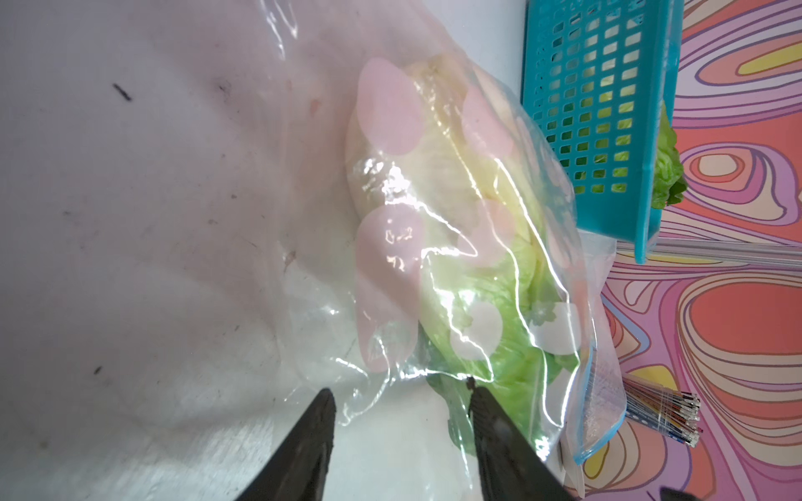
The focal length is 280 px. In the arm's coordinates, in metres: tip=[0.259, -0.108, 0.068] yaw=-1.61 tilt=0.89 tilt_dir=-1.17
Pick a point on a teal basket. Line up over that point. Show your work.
Teal basket: pixel (602, 49)
Spot straight below the gripper: (314, 349)
Gap right in the picture ≈ 0.203 m
Gap up in the picture ≈ 0.171 m
Picture right, in the arm's axes = (cos(yaw), sin(yaw)) = (cos(-1.61), sin(-1.61)) = (-0.039, -0.999)
Picture up, in the arm's axes = (-sin(yaw), cos(yaw)) = (0.999, -0.039)
Move = gap right × picture right + gap up × picture up = 0.203 × (-0.039, -0.999) + 0.171 × (0.999, -0.039) = (0.163, -0.209) m
New position = tip + move = (0.259, -0.108) + (0.163, -0.209) = (0.422, -0.317) m
Distance to move = √(0.163² + (-0.209)²) = 0.265 m
Lined up already (within 0.02 m)? 0.265 ≥ 0.02, so no
